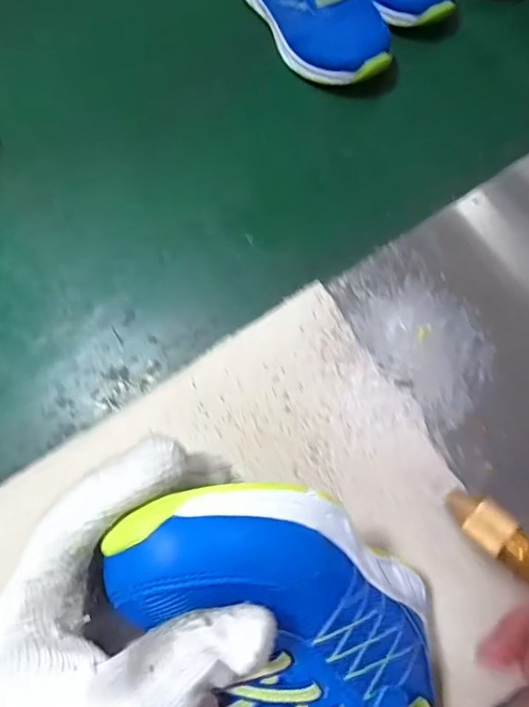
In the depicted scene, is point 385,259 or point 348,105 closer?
point 385,259

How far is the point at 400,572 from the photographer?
258 mm

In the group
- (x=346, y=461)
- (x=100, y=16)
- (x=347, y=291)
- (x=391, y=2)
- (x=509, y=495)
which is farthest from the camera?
(x=509, y=495)

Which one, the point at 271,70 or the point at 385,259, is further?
the point at 271,70

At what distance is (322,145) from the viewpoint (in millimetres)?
425

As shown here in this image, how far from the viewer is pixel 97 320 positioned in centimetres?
38.1

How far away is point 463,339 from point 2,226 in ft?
1.166

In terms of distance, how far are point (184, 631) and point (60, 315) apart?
278 millimetres

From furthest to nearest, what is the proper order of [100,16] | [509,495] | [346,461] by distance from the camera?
1. [509,495]
2. [100,16]
3. [346,461]

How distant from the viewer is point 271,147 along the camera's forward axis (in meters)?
0.427

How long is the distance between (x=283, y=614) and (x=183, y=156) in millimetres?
358

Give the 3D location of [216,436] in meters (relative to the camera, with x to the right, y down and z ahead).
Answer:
(-0.031, 0.051, 0.329)

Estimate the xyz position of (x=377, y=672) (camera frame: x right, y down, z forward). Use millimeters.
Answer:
(41, 117, 206)

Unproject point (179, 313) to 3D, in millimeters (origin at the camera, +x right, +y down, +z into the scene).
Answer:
(-64, -30, 383)

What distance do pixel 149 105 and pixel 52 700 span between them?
1.432 ft

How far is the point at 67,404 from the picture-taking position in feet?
1.201

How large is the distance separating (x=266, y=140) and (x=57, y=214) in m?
0.184

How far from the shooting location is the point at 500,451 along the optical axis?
334mm

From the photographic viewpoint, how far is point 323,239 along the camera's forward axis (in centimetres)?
39.6

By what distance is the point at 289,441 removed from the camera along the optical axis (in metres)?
0.326

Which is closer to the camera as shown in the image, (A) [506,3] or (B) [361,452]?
(B) [361,452]

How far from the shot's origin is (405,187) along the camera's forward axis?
41.0 centimetres

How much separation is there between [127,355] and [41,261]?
106mm
